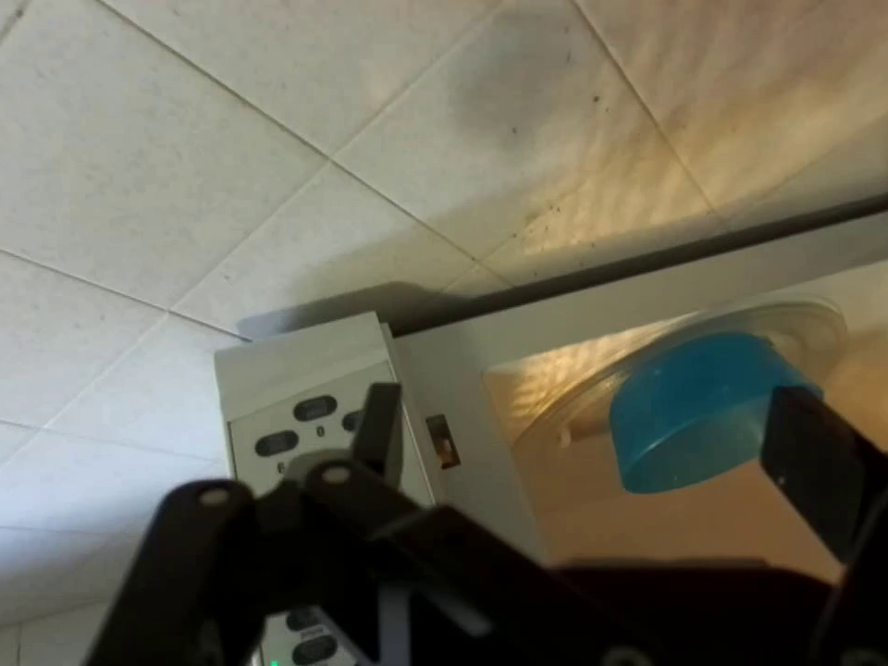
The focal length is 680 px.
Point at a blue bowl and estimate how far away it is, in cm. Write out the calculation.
Location: (688, 407)
Endpoints: (614, 446), (794, 367)
Size in the image = √((794 − 614)² + (446 − 367)²) = 197 px
Actual size ≈ 10.2 cm
Distance = focal length × actual size / size in the image = 680 × 10.2 / 197 = 35.2 cm
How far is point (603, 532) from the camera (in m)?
0.629
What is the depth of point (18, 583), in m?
0.477
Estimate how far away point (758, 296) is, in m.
0.362
